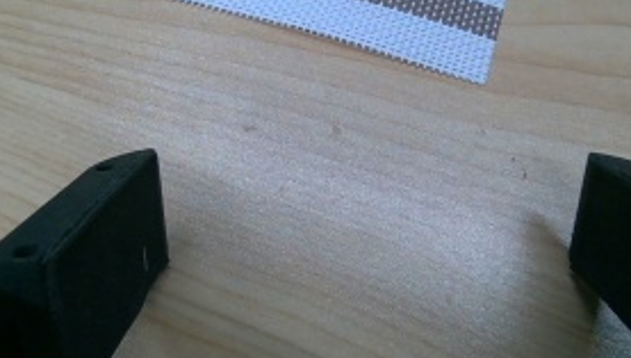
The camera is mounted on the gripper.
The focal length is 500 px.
Q: Where along the depth axis is the point at (381, 80), counting from the camera? Give it in inches.
A: ~4.7 inches
Q: Estimate the distance between the camera and the point at (167, 258). Give it in inches.
A: ~4.1 inches
Q: From this vantage point, how far off is the point at (331, 293)? Give it in inches.
A: ~4.0 inches
Q: Estimate how far from the lens the point at (481, 236) is. Give it in inches.
A: ~4.1 inches
Q: Using depth, how far is the point at (331, 293) from the point at (226, 279)? Give it in inches.
A: ~0.8 inches
